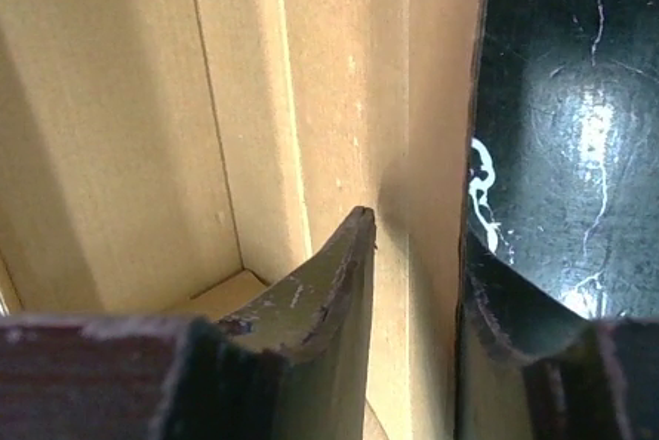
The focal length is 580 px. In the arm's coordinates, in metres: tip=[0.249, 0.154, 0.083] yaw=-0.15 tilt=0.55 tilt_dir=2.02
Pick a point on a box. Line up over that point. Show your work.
Box: pixel (203, 52)
Spot straight below the gripper: (474, 125)
Error right in the picture: about -0.108 m
Error up in the picture: about 0.021 m
Picture right, in the arm's axes = (cos(yaw), sin(yaw)) = (cos(-0.15), sin(-0.15)) = (0.989, -0.149)
Picture up, in the arm's axes = (-sin(yaw), cos(yaw)) = (0.149, 0.989)
Move = error right * picture right + error up * picture up = -0.108 * (0.989, -0.149) + 0.021 * (0.149, 0.989) = (-0.104, 0.037) m
New position = tip + move = (0.249, 0.154) + (-0.104, 0.037) = (0.145, 0.191) m
Length of the move = sqrt((-0.104)^2 + 0.037^2) = 0.110 m
Already lined up (within 0.02 m)? 0.110 >= 0.02, so no
